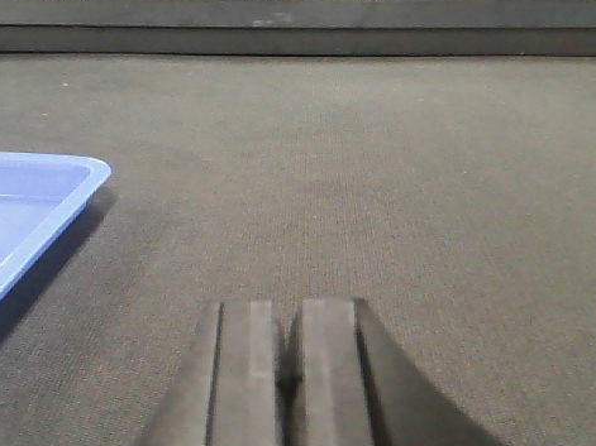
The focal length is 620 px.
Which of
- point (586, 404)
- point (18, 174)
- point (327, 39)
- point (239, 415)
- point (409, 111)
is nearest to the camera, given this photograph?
point (239, 415)

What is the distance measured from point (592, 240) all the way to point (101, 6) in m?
0.737

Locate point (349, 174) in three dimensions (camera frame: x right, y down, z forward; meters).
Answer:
(0.046, -0.043, 0.550)

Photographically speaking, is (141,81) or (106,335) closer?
(106,335)

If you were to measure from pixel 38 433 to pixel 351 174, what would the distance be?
33.6cm

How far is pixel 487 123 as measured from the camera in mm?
662

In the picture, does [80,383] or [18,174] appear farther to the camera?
[18,174]

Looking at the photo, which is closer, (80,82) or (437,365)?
(437,365)

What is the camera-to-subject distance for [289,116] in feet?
2.253

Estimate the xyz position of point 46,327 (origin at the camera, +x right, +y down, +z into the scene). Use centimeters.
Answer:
(-14.2, 5.9, 35.7)

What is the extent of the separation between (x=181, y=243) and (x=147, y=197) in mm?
80

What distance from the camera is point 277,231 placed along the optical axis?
461mm

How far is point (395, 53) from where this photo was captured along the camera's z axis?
89.2 cm

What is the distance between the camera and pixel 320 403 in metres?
0.087

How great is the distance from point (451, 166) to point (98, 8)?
1.963 ft

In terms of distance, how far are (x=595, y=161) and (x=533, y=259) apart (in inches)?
7.87

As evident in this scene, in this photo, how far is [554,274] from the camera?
0.407 m

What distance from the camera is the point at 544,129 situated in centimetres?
64.5

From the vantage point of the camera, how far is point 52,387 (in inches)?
12.54

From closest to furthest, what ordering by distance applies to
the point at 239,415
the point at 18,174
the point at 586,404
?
1. the point at 239,415
2. the point at 586,404
3. the point at 18,174

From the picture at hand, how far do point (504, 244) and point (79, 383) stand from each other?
0.288 metres

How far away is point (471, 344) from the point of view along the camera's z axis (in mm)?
349

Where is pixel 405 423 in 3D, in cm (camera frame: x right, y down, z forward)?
(1.3, 2.4, 7.9)
